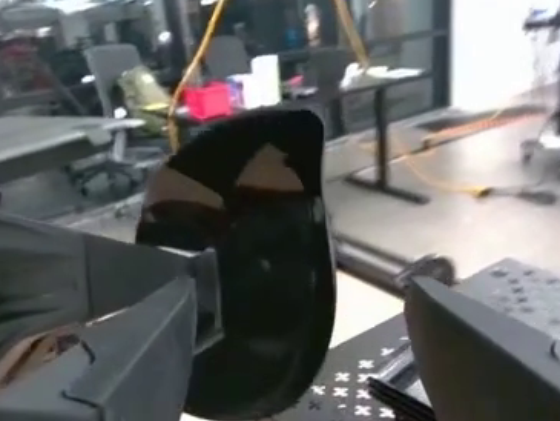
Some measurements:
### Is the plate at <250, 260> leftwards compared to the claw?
Yes.

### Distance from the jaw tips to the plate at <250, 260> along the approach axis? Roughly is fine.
0.04 metres.

